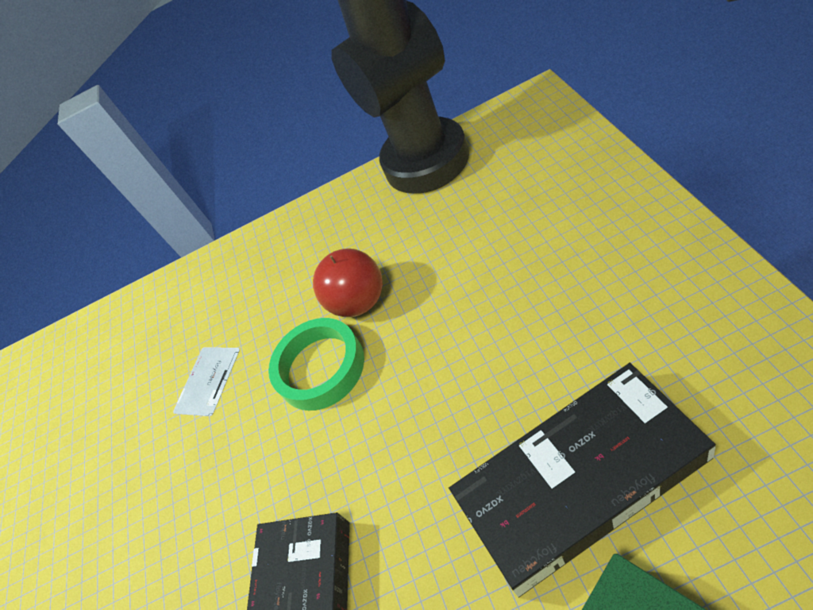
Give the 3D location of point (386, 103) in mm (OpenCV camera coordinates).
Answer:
(-22, -217, 657)

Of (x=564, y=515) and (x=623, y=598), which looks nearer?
(x=623, y=598)

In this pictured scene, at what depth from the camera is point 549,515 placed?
0.46m

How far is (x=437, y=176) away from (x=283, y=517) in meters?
0.42

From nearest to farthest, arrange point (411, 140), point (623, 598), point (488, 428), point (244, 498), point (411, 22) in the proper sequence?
1. point (623, 598)
2. point (488, 428)
3. point (244, 498)
4. point (411, 22)
5. point (411, 140)

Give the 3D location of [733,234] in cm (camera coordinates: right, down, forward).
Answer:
(31.4, -6.8, 58.5)

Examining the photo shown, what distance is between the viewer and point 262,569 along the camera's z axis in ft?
1.66

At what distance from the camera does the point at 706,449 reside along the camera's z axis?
45.1 cm

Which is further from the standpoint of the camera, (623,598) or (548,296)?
(548,296)

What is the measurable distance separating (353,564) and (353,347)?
20.5 cm

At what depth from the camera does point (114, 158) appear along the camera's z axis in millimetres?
2044

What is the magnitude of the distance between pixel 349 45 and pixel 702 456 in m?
0.51

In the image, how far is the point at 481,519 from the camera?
472 millimetres

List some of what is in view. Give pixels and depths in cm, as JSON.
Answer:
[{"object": "box", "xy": [579, 476], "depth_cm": 46.8}, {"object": "card", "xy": [206, 381], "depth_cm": 68.8}]

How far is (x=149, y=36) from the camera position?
3.92 meters

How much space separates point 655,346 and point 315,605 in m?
0.36

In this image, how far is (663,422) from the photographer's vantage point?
1.548 feet

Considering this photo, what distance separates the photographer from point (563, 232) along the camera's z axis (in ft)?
2.14
